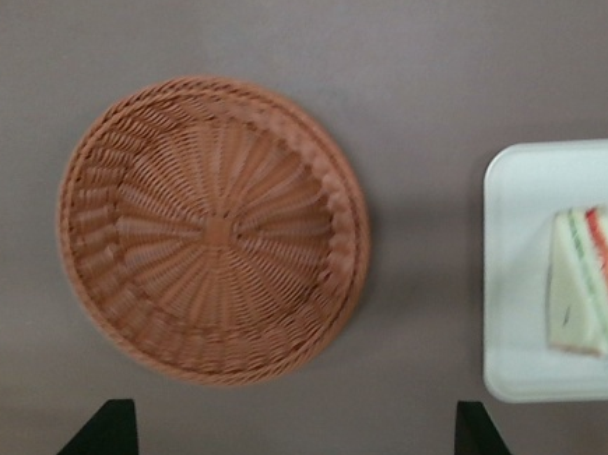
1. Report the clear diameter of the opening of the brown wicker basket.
around 27.5 centimeters
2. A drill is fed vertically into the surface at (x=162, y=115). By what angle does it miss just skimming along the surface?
around 33°
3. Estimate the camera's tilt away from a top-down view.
around 14°
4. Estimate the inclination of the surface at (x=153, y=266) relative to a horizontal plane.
around 2°
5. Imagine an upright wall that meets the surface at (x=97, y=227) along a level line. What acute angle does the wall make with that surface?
around 35°
